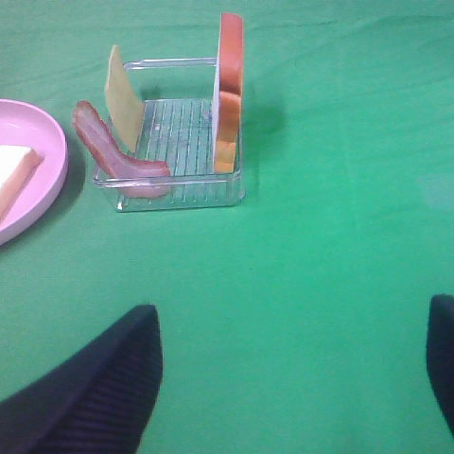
The bacon strip at (92,130) is positioned to the gripper's left.
The bacon strip at (92,130) appears at a camera distance of forty-three centimetres.
